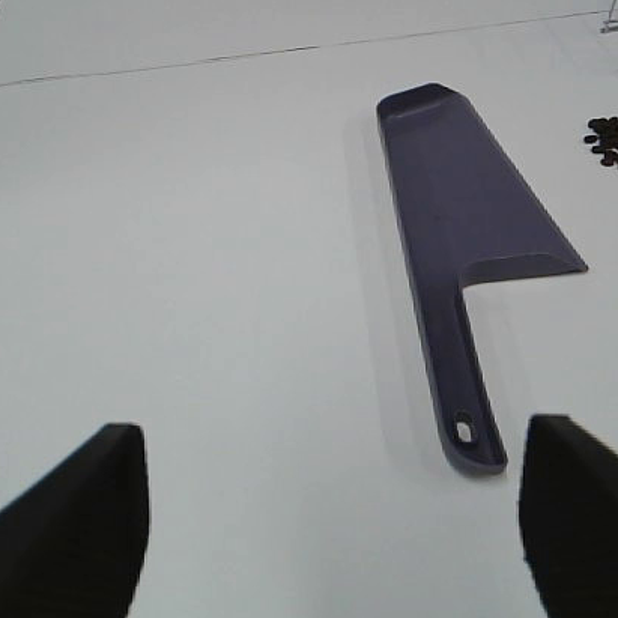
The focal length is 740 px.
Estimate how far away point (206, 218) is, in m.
0.529
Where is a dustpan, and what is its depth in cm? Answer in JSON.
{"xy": [474, 212], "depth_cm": 51.4}
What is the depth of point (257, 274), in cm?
49.2
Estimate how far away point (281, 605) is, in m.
0.351
